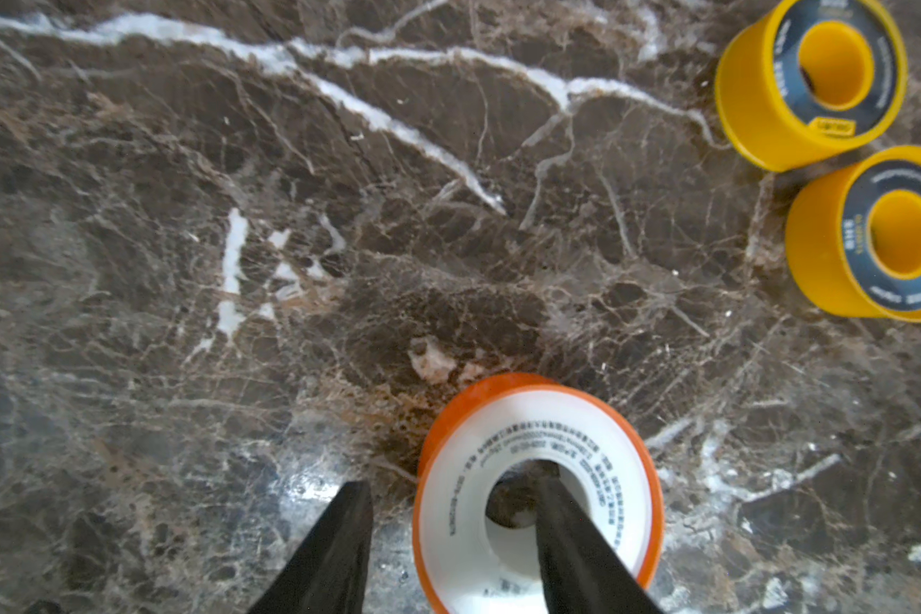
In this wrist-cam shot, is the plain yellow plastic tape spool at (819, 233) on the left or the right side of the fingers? right
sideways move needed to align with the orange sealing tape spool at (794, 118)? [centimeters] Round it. right: 11 cm
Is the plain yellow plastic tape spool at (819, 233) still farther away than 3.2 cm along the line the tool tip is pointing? yes
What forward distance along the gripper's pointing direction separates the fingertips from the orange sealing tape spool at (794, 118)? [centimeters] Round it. 7 cm
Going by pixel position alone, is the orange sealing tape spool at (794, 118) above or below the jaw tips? above
